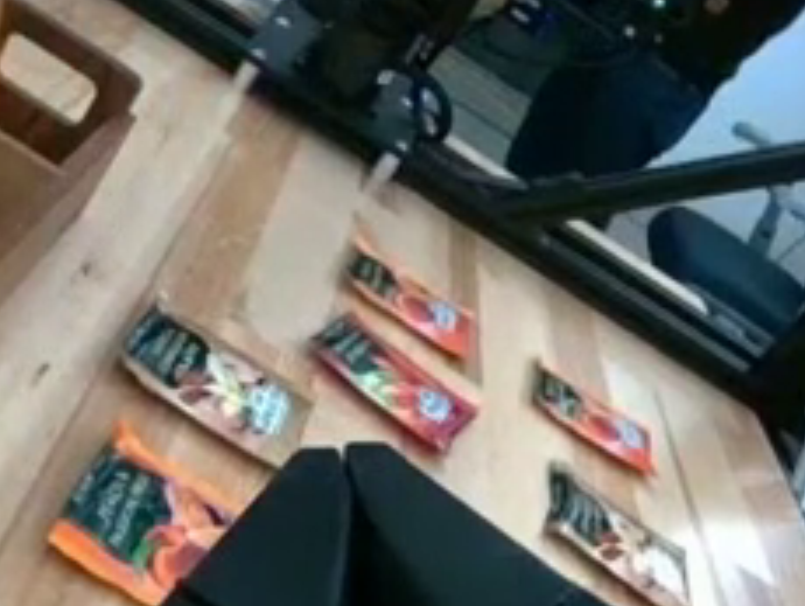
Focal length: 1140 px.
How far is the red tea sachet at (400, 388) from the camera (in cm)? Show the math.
True span ≈ 7.3 cm
Edge pixels: (325, 331), (456, 430)
Span in the image = √((456 − 325)² + (430 − 331)²) = 164 px
Distance = focal length × true span / span in the image = 1140 × 7.3 / 164 = 50.7 cm
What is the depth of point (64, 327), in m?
0.407
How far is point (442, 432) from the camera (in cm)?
49.5
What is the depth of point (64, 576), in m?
0.312
